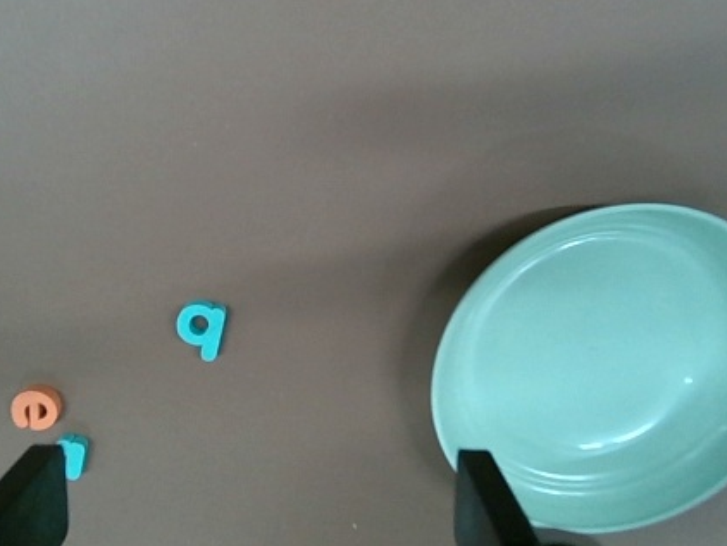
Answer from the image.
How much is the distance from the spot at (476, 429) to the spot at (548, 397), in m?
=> 0.045 m.
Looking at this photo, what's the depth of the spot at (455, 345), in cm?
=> 36.5 cm.
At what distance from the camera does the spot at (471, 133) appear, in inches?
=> 13.4 in.
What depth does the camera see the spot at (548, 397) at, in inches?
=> 15.6 in.
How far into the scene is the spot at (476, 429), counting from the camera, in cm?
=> 39.3 cm.
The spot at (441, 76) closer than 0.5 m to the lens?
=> Yes.
